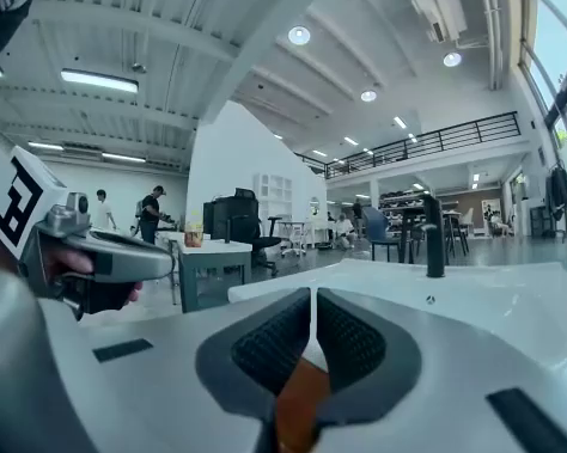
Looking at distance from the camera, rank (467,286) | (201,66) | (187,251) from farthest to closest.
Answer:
(201,66) > (187,251) > (467,286)

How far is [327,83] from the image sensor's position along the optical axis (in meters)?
5.511

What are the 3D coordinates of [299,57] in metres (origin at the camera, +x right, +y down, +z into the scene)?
(0.296, -5.467, 4.423)

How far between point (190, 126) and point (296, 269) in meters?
3.203

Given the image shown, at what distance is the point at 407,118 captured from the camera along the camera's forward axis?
5292 millimetres

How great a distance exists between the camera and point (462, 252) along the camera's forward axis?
2.272 metres

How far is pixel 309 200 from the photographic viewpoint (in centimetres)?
529.3

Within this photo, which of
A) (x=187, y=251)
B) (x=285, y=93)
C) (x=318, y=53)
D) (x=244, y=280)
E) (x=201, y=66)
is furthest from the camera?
(x=285, y=93)

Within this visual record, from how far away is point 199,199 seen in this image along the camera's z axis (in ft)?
9.901

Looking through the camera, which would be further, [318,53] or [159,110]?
[318,53]

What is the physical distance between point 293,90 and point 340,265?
24.681 ft

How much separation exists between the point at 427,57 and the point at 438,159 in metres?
3.434

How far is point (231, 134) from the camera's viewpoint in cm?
368.7

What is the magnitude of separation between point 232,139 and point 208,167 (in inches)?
39.60

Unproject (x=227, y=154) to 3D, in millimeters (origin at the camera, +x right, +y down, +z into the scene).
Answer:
(-1195, -1459, 3581)

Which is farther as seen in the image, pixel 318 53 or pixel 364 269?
pixel 318 53

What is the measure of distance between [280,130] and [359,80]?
14.843 ft

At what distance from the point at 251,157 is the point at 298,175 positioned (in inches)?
61.56

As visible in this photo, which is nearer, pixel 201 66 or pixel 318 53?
pixel 201 66

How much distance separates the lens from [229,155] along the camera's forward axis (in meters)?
3.605

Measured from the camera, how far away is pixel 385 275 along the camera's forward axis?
0.409 metres

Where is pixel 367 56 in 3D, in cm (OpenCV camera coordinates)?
(250.6, -546.0, 387.7)

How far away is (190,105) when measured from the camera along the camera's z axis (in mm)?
2656
